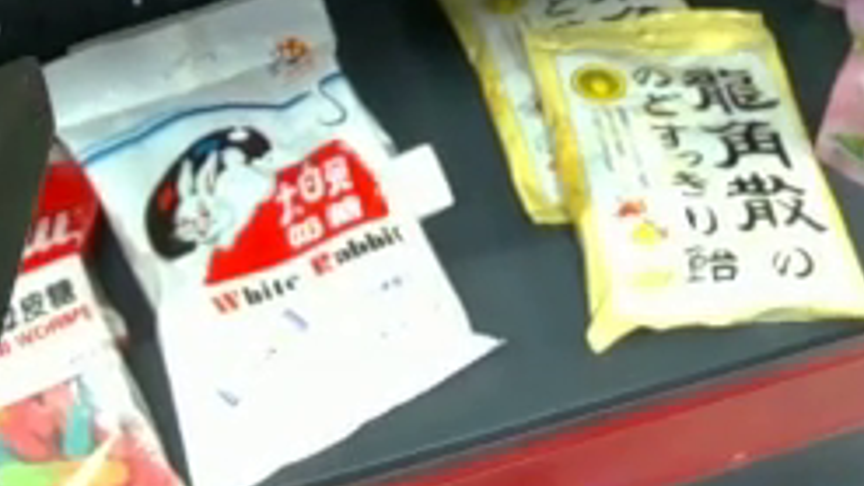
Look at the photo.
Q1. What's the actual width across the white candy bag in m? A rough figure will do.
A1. Approximately 0.12 m.

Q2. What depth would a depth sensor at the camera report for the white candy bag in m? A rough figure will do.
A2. Approximately 0.52 m.

